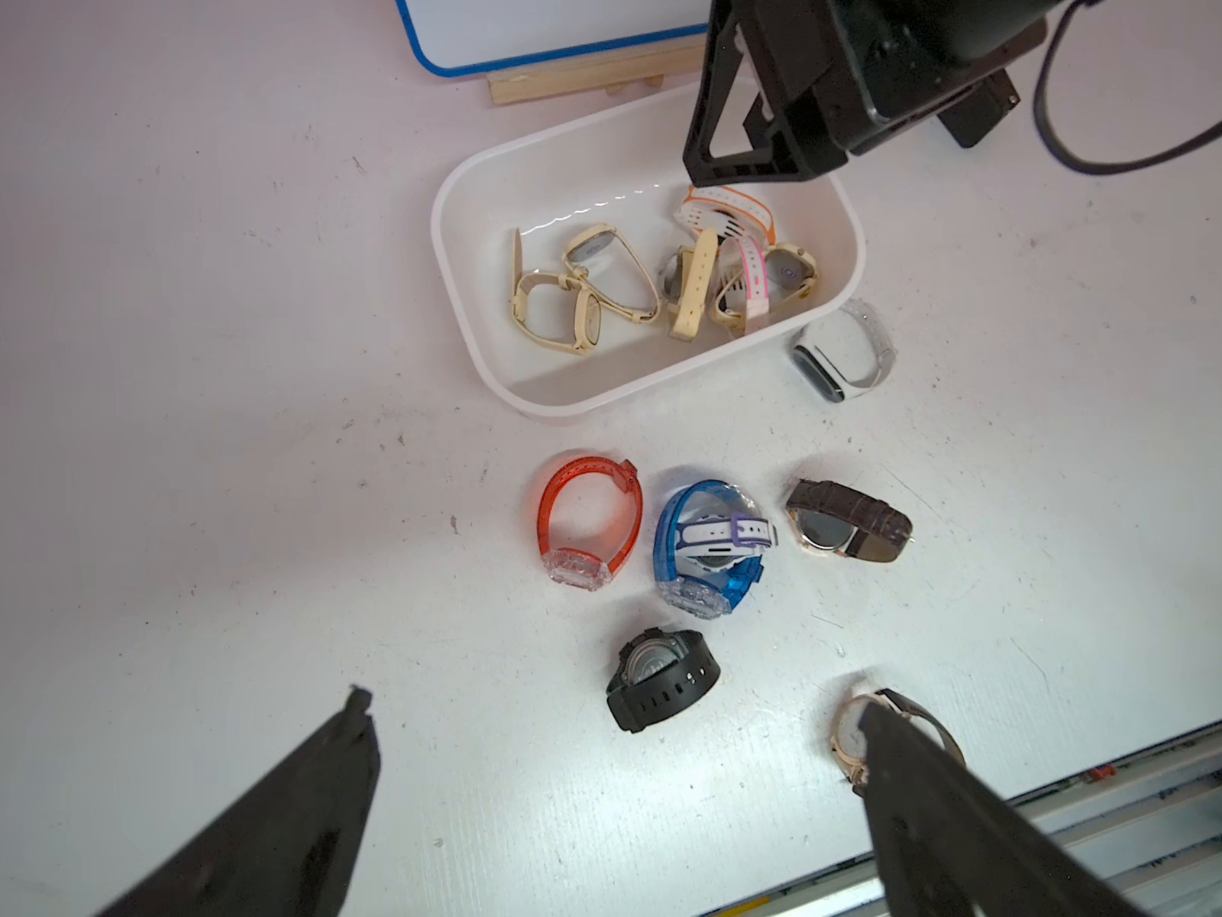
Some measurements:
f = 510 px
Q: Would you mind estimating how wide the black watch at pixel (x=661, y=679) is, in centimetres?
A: The black watch at pixel (x=661, y=679): about 6.0 cm.
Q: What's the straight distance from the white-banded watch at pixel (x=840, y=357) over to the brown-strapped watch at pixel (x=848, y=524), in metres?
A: ~0.126 m
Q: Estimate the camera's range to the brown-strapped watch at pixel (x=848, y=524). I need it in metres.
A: Maybe 0.290 m.
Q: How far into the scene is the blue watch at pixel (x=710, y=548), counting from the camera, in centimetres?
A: 30.3 cm or so.
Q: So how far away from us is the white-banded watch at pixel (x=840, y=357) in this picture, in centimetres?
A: Estimated at 36.1 cm.
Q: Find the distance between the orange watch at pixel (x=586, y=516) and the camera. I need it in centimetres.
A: That's 32.8 cm.
